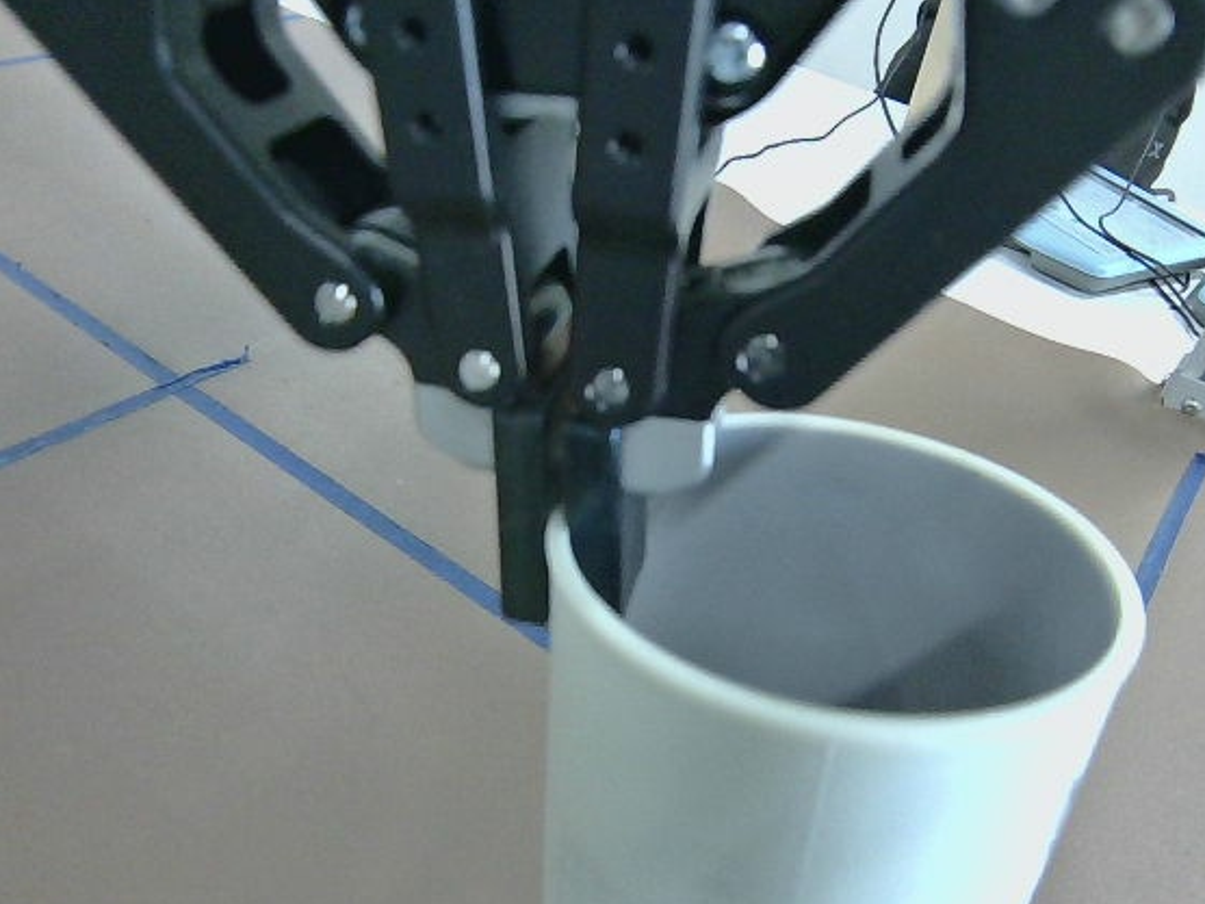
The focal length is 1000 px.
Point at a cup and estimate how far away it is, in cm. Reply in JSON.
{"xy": [822, 740], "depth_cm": 11.0}
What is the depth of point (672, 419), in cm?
12.0
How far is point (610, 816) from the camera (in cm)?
12.9
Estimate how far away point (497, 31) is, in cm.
10.1
